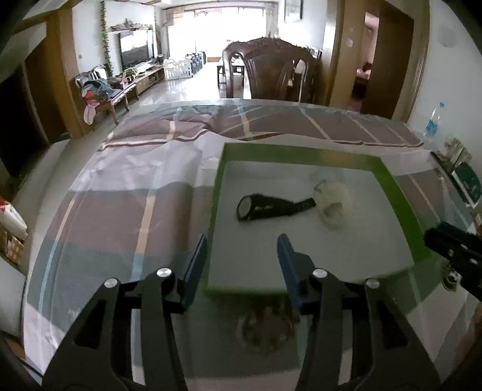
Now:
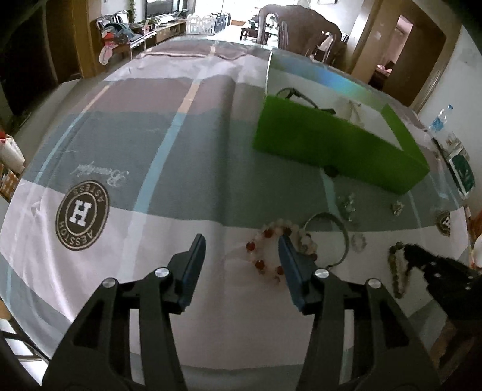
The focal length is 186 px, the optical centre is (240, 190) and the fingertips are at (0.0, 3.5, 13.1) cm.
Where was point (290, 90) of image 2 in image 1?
[252, 198]
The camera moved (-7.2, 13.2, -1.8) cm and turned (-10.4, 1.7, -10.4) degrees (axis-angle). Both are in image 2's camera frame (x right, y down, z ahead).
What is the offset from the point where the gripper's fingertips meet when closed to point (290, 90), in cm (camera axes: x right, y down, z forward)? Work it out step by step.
In image 1: (252, 198)
Lens distortion: too large to triangulate
Estimated depth ~ 25.9 cm
Right of the camera ~ 7.9 cm
Down from the camera ~ -16.2 cm
Offset = (right, down, depth) - fingertips = (7.9, -16.2, 25.9) - (0.0, 3.5, 13.1) = (7.9, -19.7, 12.8) cm
Would the fingertips close on that exact spot? no
